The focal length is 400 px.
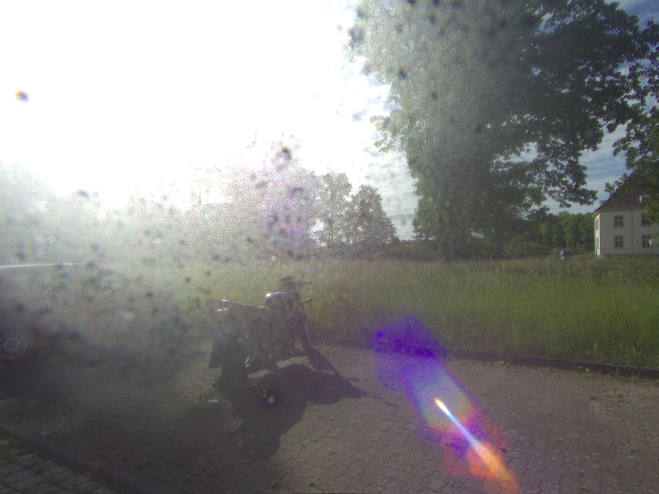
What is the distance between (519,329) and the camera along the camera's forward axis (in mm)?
5994

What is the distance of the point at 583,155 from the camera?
23851 millimetres

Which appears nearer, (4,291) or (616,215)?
(4,291)

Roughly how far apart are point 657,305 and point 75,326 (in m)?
9.26

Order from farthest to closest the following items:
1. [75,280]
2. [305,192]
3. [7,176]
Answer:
1. [7,176]
2. [305,192]
3. [75,280]

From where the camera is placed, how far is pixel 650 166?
130 feet

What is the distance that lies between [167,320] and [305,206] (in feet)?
158

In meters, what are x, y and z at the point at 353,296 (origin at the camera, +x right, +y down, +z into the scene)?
(0.44, 0.88, 7.45)

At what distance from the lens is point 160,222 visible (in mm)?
71399

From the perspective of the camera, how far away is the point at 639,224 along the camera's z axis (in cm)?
7602

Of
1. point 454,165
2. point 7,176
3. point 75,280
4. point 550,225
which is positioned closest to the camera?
point 75,280

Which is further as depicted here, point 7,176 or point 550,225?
point 7,176

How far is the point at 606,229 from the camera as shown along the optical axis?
78715mm

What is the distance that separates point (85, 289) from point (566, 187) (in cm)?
2626

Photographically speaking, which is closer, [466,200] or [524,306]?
[524,306]

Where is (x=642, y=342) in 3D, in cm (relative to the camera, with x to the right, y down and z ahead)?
(419, 123, 537)

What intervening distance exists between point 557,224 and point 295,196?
122 ft

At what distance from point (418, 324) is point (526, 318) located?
5.38 feet

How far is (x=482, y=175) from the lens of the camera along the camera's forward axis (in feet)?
66.7

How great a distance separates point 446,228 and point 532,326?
49.5ft

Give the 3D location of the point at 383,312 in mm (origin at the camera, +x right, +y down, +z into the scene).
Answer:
(958, 1119, 7199)

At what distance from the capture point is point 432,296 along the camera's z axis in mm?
7065

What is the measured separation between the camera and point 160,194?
73.8 metres
